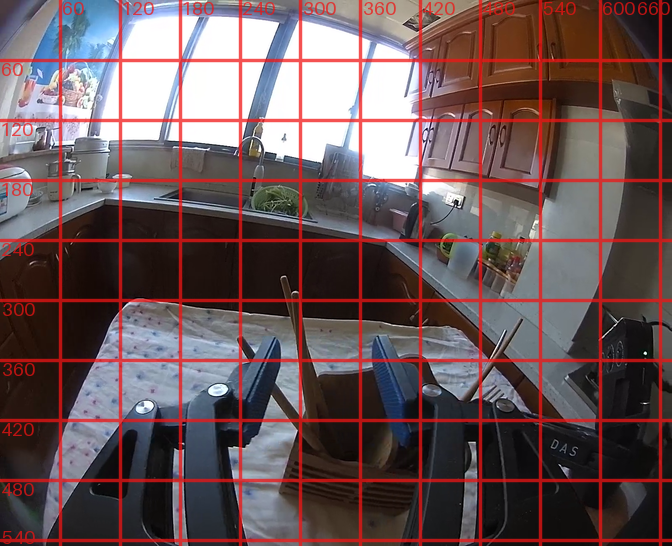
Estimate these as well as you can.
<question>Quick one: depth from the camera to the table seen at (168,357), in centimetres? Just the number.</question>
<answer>33.4</answer>
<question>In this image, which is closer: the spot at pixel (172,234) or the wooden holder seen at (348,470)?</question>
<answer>wooden holder seen at (348,470)</answer>
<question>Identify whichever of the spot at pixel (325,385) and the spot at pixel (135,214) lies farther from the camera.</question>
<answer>spot at pixel (135,214)</answer>
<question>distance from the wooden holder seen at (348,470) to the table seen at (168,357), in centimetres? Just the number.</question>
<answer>31.3</answer>
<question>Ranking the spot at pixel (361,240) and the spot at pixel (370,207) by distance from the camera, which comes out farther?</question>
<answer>spot at pixel (370,207)</answer>
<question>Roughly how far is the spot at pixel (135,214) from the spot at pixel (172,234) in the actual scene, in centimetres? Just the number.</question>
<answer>22.0</answer>
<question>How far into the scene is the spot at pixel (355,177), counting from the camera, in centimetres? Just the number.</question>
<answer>146.7</answer>
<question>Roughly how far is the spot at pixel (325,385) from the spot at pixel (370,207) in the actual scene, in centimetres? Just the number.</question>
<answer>148.8</answer>
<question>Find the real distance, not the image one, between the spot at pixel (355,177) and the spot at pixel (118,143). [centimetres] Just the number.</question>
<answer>171.4</answer>
